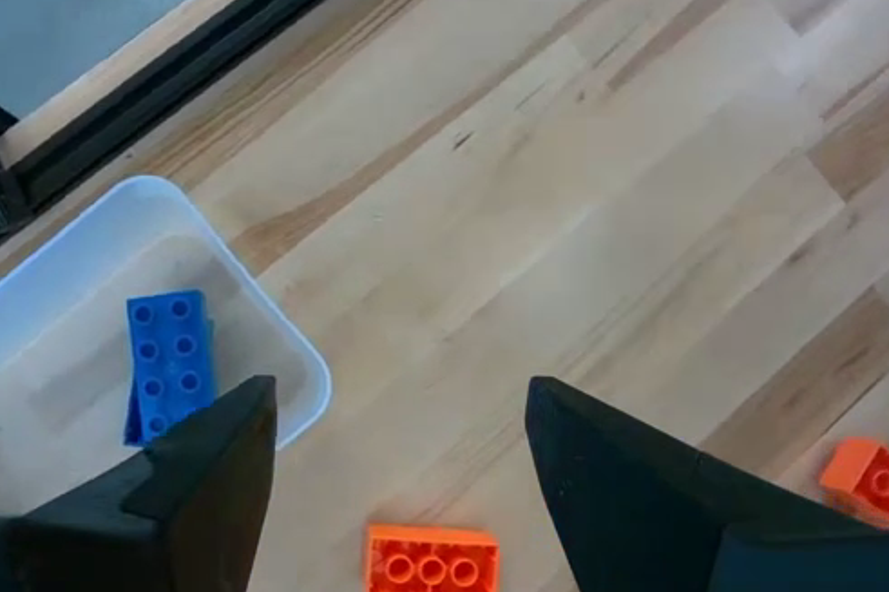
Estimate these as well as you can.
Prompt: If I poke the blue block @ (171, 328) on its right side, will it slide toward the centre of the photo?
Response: no

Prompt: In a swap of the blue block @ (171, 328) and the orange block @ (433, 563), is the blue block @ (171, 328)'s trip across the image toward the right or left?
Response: right

